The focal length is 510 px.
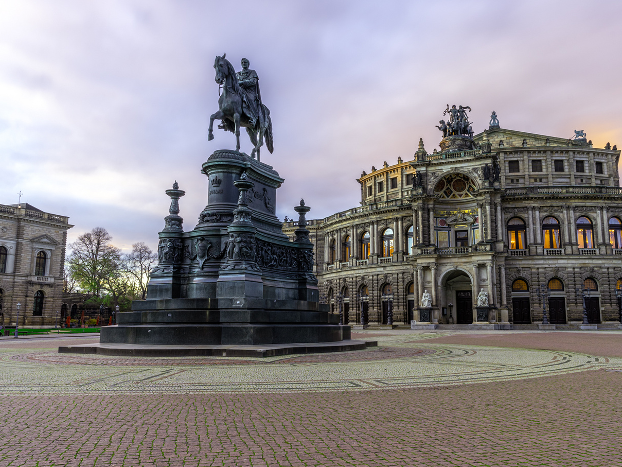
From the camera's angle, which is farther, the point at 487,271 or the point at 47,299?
the point at 47,299

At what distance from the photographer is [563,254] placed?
47.9 m

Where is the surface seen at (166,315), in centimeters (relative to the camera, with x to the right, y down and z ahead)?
(-412, 234, 1501)

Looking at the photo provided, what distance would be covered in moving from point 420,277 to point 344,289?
1332cm

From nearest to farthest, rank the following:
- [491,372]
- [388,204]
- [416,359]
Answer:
1. [491,372]
2. [416,359]
3. [388,204]

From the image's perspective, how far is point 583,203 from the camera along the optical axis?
160 ft

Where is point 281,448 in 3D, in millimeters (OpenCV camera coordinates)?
(-265, 1967, 4735)

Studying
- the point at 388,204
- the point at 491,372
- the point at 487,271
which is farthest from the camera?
the point at 388,204

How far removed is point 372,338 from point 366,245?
33689mm

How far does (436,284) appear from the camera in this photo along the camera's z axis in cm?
4784

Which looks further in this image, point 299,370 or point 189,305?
point 189,305

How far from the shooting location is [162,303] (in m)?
15.4

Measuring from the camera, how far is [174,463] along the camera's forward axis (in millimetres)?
4321

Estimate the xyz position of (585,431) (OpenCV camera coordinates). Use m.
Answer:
(2.88, 2.08, 5.18)

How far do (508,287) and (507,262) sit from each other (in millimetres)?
2393

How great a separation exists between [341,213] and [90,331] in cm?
3028

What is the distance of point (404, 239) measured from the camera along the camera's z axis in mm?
54909

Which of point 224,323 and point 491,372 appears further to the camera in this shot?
point 224,323

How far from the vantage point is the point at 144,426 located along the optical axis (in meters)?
5.64

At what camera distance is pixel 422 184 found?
50.7 meters

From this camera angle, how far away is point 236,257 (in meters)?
15.2

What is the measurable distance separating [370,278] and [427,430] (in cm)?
5171

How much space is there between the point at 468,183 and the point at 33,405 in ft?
160
